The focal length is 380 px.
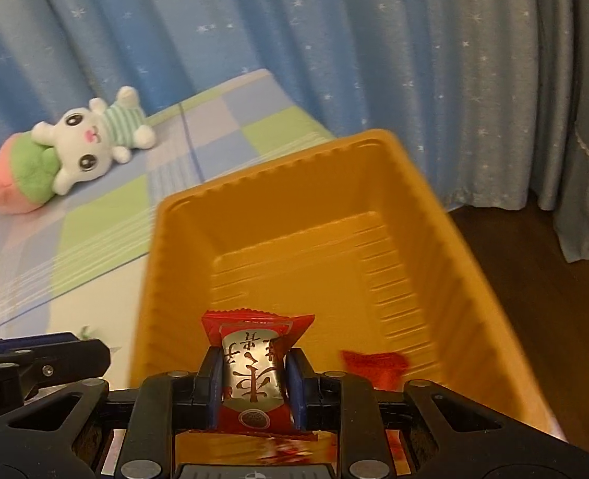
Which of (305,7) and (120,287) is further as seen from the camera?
(305,7)

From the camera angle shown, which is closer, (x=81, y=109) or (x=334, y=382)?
(x=334, y=382)

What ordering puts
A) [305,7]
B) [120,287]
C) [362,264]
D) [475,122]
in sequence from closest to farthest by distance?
1. [362,264]
2. [120,287]
3. [305,7]
4. [475,122]

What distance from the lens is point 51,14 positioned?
0.551m

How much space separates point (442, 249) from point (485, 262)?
42.26 inches

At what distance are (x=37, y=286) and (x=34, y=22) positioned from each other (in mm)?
502

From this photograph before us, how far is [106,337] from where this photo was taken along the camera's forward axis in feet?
1.084

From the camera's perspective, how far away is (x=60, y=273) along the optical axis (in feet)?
1.379

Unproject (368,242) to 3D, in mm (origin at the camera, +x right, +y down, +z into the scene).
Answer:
(62, 2, 326)

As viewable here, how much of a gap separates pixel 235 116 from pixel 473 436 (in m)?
0.569

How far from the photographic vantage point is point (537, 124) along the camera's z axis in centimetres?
104.4

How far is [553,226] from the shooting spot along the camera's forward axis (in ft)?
3.850

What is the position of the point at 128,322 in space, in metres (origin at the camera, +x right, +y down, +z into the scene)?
(-0.155, 0.077, 0.337)

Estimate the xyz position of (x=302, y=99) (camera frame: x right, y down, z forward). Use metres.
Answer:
(0.025, -0.334, 0.898)

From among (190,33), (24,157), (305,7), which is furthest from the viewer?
(305,7)

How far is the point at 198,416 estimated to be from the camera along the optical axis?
8.6 centimetres

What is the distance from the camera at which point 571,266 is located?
1050mm

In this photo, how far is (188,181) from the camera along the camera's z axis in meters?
0.473

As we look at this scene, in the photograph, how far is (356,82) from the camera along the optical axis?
0.899 meters

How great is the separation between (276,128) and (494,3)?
0.805 m

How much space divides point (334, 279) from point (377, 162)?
0.105 m

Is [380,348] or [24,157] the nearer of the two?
[380,348]

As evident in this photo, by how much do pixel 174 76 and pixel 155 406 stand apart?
80.7cm
